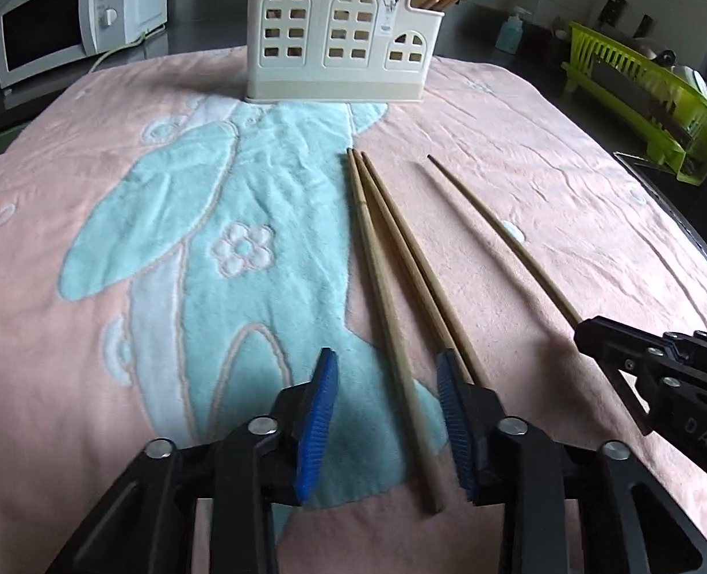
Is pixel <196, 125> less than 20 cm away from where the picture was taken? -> nope
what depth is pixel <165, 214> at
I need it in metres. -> 0.197 m
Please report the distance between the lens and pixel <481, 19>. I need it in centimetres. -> 87.3 cm
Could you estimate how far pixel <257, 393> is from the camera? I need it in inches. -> 5.5 in
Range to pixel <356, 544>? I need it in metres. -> 0.105 m
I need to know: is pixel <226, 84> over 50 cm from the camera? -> nope
